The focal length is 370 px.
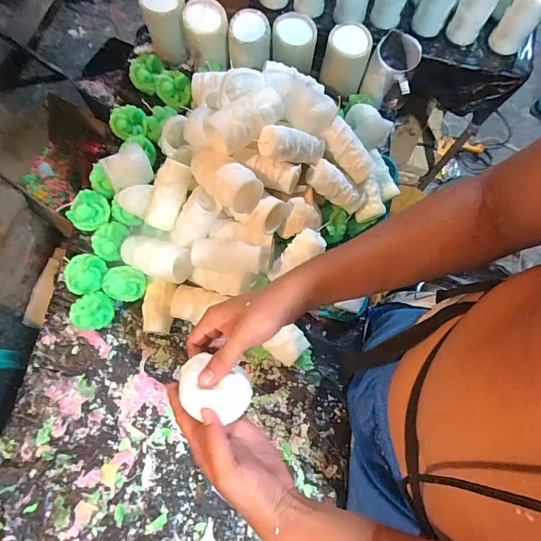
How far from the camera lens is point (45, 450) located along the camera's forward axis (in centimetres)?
60.9

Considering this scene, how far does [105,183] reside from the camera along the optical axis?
2.279ft

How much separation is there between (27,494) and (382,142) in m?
0.869

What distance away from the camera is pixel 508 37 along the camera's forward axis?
31.13 inches

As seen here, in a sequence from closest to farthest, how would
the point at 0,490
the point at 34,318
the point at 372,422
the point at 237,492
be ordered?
the point at 237,492, the point at 372,422, the point at 0,490, the point at 34,318

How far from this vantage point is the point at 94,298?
63.9 cm

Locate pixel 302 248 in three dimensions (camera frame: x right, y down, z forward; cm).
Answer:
(5.3, -3.5, 62.9)

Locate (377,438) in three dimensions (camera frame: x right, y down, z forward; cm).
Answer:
(14.0, 22.1, 48.5)

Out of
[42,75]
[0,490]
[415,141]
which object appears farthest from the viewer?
[42,75]

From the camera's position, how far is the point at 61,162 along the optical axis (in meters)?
1.396

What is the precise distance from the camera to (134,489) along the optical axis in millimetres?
600

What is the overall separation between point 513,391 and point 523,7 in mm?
794

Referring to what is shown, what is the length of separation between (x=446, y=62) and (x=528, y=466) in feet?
2.605

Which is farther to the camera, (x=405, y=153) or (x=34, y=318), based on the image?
(x=34, y=318)

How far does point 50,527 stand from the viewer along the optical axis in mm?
580

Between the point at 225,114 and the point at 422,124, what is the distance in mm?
873

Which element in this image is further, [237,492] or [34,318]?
[34,318]

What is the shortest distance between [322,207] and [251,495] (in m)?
0.491

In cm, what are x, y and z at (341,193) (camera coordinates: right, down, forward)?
(12.1, -13.0, 65.0)

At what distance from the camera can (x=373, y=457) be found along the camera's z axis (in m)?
0.482

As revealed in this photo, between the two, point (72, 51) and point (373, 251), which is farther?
point (72, 51)

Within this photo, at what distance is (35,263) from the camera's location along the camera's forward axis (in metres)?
1.303

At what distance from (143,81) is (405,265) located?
64.9 cm
